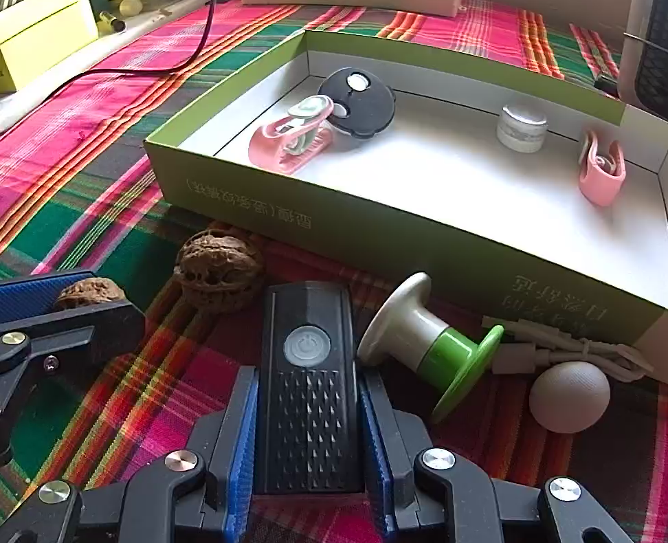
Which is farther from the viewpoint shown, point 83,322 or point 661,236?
point 661,236

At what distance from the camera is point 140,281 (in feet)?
0.524

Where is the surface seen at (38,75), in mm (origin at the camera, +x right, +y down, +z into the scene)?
(-332, -226, 356)

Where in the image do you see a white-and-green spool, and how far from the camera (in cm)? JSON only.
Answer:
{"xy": [433, 348], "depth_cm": 10.9}

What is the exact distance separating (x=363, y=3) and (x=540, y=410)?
1.407 feet

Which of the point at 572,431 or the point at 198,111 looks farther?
the point at 198,111

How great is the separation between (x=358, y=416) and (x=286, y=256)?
79 mm

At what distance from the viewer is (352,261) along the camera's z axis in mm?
154

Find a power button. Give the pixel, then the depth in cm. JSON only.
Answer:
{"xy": [308, 346], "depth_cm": 11.4}

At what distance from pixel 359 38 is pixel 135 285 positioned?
189 millimetres

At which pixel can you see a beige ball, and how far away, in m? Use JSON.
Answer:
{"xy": [570, 387], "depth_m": 0.103}

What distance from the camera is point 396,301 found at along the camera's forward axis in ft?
0.363

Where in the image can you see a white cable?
[554,348]

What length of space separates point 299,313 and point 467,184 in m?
0.111

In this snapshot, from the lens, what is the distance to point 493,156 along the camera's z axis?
20.0cm

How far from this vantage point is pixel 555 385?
0.105 meters

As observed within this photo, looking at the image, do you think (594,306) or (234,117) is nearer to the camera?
(594,306)

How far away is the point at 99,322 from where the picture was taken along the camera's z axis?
0.115 m

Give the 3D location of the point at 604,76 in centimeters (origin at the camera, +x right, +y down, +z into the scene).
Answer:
(22.9, -16.1, 27.3)

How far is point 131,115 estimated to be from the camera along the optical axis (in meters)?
0.251

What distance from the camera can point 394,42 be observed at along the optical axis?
0.727ft

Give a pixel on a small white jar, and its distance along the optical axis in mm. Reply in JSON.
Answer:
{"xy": [521, 128], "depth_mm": 194}

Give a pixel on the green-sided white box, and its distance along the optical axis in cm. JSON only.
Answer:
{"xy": [444, 238], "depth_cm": 12.5}
